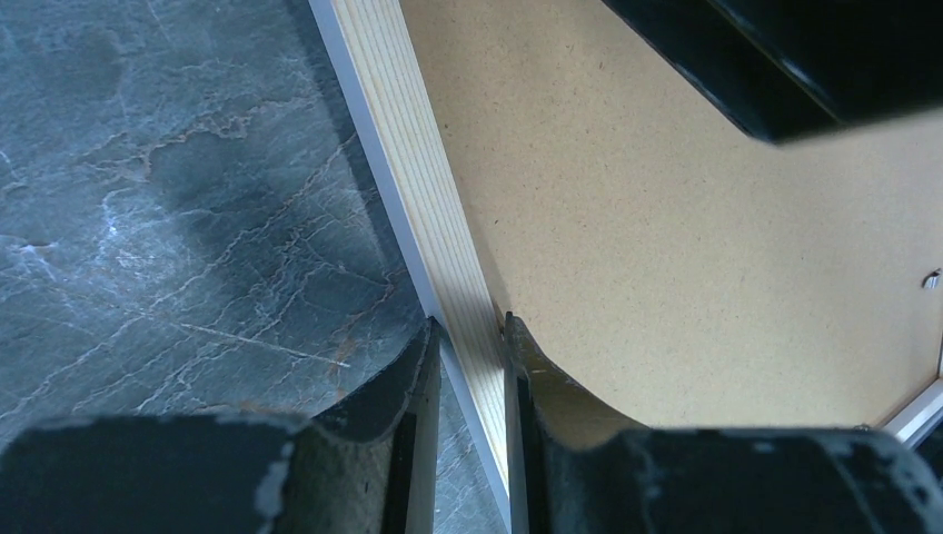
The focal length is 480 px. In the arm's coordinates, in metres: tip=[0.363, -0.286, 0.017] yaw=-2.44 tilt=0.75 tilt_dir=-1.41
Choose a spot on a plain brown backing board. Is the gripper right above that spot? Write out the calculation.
Plain brown backing board: at (690, 246)
Spot straight below the gripper: (460, 318)
Offset right in the picture ≈ 0.100 m
Offset up in the picture ≈ 0.015 m
Picture right, in the arm's axes = (cos(yaw), sin(yaw)) = (cos(-2.44), sin(-2.44)) = (-0.764, -0.645)
Picture up, in the arm's axes = (-sin(yaw), cos(yaw)) = (0.645, -0.764)
Move = offset right · picture right + offset up · picture up = 0.100 · (-0.764, -0.645) + 0.015 · (0.645, -0.764) = (-0.067, -0.076) m
Target = tip + move = (0.363, -0.286) + (-0.067, -0.076) = (0.296, -0.362) m
Length of the move = √((-0.067)² + (-0.076)²) = 0.101 m
Lined up (within 0.02 m)? 0.101 ≥ 0.02, so no
